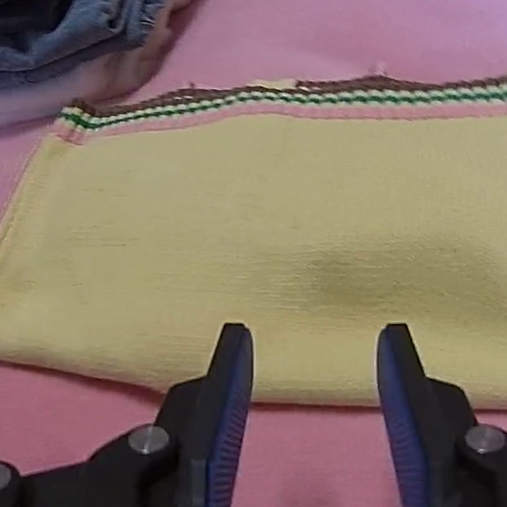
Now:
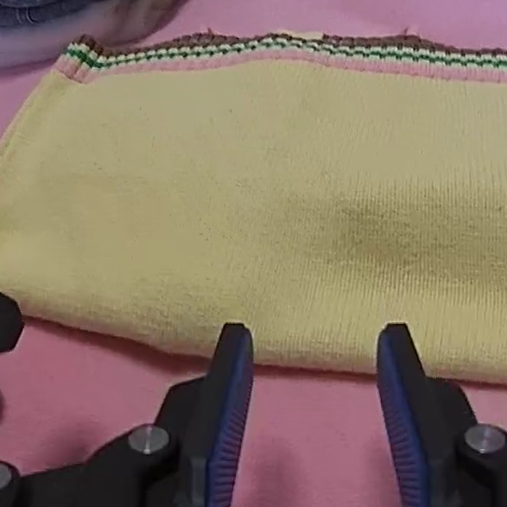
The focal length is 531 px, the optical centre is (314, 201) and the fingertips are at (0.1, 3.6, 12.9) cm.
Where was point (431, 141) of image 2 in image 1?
[393, 184]
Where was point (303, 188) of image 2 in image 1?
[279, 239]
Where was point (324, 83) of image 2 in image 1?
[296, 132]
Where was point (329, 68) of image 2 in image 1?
[300, 118]
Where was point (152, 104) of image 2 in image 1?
[142, 164]
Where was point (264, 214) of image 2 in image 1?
[245, 265]
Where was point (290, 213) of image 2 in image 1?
[267, 264]
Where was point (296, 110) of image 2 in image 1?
[272, 160]
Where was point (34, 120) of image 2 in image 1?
[37, 184]
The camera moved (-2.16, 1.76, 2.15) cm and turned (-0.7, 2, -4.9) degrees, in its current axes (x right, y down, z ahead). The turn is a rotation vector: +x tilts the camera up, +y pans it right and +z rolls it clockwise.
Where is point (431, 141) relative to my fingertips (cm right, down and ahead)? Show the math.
In image 1: (393, 184)
Lens distortion: small
With the camera's turn undone = (393, 184) rotated by (0.7, -2, 4.9) degrees = (376, 184)
Shift in x = 376 − 431 = -55 px
Pixels from centre = 376 − 314 = 62 px
Depth = (focal length × move right − pixels from centre × move ahead) ÷ shift = (531 × (-2.16) − 62 × 2.15) ÷ (-55) = (-1146.96 − 133.3) ÷ (-55) = -1280.26 ÷ (-55) = 23.3 cm
Right of the camera ≈ 5.3 cm
Down from the camera ≈ -2.7 cm
From the fingertips = (right, down, depth) − fingertips = (5.3, -2.7, 23.3) − (0.1, 3.6, 12.9) = (5.2, -6.3, 10.4) cm
Would closing now pinch that exact spot? no
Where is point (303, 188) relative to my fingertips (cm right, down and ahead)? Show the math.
In image 1: (279, 239)
Lens distortion: small
With the camera's turn undone = (279, 239) rotated by (0.7, -2, 4.9) degrees = (258, 229)
Shift in x = 258 − 303 = -45 px
Pixels from centre = 258 − 314 = -56 px
Depth = (focal length × move right − pixels from centre × move ahead) ÷ shift = (531 × (-2.16) − (-56) × 2.15) ÷ (-45) = (-1146.96 − (-120.4)) ÷ (-45) = -1026.56 ÷ (-45) = 22.8 cm
Right of the camera = (x − centre x) × depth ÷ focal length = (303 − 314) × 22.8 ÷ 531 = -0.5 cm
Down from the camera = (y − centre y) × depth ÷ focal length = (188 − 201) × 22.8 ÷ 531 = -0.6 cm
From the fingertips = (right, down, depth) − fingertips = (-0.5, -0.6, 22.8) − (0.1, 3.6, 12.9) = (-0.6, -4.2, 9.9) cm
Would closing now pinch that exact spot? no
